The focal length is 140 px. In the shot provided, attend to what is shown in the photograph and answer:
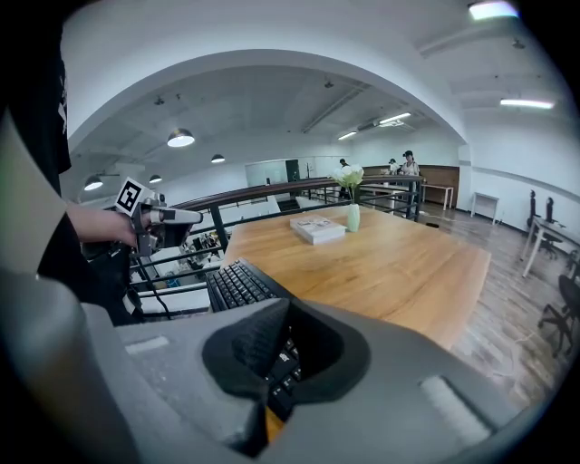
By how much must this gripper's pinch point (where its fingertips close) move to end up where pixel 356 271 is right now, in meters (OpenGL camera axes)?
(0.195, -0.063, -0.257)

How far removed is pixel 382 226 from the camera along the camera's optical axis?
63.9 centimetres

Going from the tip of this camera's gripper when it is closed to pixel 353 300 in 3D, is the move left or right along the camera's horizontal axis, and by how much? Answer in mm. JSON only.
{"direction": "right", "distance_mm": 149}

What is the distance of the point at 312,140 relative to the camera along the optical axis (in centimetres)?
552.0

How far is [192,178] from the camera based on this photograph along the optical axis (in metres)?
4.707

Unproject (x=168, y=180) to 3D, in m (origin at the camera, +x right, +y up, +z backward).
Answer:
(-5.086, 2.077, -4.345)

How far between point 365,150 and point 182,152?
25.949ft

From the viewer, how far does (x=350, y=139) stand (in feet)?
19.002

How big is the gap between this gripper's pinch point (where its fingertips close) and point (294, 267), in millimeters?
319

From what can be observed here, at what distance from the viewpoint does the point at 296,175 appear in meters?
6.052

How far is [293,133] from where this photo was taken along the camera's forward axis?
515.4 cm

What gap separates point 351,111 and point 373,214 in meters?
5.126

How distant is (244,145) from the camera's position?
15.830 ft

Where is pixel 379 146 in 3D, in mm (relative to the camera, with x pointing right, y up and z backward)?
(3808, 3659, -4760)

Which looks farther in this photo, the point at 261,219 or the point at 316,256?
the point at 261,219

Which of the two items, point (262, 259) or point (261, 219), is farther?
point (261, 219)

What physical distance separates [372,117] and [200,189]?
24.286 feet

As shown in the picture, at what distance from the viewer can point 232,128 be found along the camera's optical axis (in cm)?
407.9

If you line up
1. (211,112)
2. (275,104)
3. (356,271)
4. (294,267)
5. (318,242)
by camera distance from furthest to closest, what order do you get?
(275,104)
(211,112)
(318,242)
(294,267)
(356,271)

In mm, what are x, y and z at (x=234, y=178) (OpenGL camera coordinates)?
(-2395, 2193, -5331)

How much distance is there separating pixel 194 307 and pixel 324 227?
4.507 ft

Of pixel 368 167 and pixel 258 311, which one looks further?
pixel 368 167

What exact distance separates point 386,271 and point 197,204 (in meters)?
1.177

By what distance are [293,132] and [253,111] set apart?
227.5 cm

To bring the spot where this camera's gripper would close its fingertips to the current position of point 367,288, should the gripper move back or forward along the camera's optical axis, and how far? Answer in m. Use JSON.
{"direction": "forward", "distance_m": 0.191}

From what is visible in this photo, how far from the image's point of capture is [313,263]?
430mm

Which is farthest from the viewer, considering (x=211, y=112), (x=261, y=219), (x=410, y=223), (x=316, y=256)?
(x=211, y=112)
